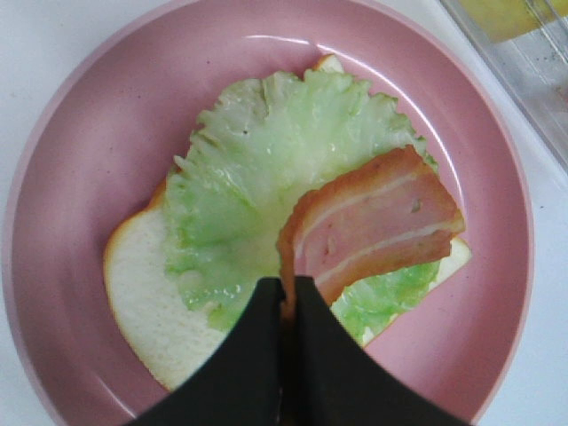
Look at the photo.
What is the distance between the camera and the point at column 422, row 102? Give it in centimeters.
20.4 cm.
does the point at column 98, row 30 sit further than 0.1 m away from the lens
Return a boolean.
True
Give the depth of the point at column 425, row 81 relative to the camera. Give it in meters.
0.198 m.
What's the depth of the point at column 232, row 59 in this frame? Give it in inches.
7.5 in.
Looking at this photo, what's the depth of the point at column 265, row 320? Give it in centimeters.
9.2 cm.
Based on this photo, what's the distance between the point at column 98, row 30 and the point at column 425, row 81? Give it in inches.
5.6 in.
